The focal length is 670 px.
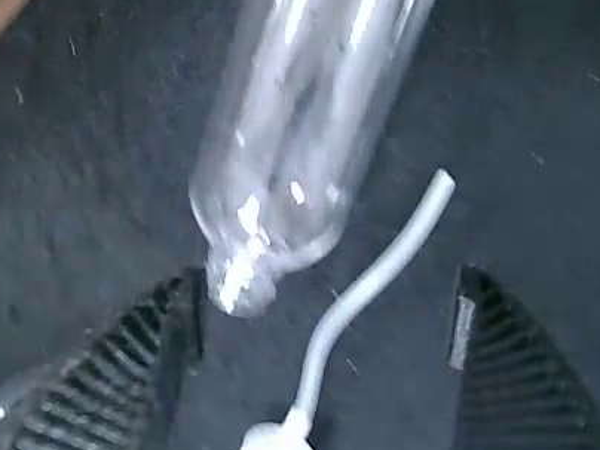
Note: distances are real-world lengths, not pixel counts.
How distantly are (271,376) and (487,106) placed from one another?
4.26 inches

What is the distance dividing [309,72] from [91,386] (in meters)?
0.106

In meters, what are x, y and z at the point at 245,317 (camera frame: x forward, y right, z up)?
(0.215, -0.017, -0.029)

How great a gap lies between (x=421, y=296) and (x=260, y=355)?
0.055 m

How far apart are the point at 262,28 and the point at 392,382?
0.377ft

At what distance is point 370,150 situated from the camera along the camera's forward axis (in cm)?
18.9

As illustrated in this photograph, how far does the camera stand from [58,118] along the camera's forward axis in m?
0.201

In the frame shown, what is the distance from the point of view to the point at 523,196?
188mm

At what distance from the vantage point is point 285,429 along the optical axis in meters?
0.221

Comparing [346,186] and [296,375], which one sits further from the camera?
[296,375]

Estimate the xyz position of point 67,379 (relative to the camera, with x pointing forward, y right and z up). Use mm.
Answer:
(98, -34, -22)

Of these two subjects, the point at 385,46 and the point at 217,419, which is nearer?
the point at 385,46

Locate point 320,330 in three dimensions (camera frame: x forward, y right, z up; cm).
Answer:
(21.2, 0.6, -3.3)

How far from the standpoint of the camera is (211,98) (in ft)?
0.629

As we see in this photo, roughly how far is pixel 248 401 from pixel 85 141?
9.9cm

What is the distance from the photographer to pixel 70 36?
7.54 inches

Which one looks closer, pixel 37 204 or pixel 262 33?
pixel 262 33

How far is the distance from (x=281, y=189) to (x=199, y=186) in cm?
2.8

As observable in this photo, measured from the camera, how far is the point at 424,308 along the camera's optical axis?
204 mm

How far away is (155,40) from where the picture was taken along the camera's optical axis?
188 millimetres

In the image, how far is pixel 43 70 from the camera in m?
0.196
